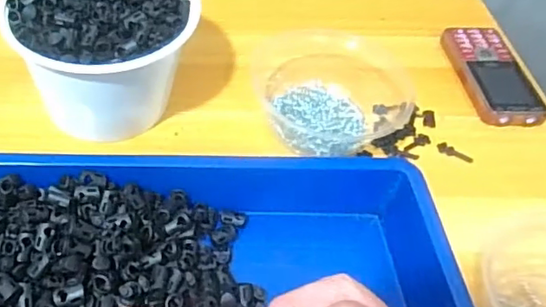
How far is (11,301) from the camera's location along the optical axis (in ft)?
1.048

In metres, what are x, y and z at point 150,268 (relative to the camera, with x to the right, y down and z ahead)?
(-0.086, 0.080, 0.372)

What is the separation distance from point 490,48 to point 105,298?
47.6 centimetres

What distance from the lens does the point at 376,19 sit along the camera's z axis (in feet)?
2.170

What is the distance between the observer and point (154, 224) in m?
0.407

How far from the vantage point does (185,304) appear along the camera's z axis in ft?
1.207

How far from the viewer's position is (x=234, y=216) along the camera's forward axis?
444mm

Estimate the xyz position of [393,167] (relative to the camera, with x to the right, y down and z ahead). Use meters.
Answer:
(0.086, 0.010, 0.450)

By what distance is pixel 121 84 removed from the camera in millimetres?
418

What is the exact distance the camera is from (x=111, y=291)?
1.144 ft

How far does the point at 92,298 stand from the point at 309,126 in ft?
0.848

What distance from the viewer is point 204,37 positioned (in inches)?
23.50

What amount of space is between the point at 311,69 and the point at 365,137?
0.099 metres

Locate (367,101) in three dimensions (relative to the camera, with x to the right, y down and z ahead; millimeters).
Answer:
(86, -53, 571)

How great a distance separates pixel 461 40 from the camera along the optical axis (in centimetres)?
63.1

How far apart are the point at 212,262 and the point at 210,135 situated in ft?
0.462
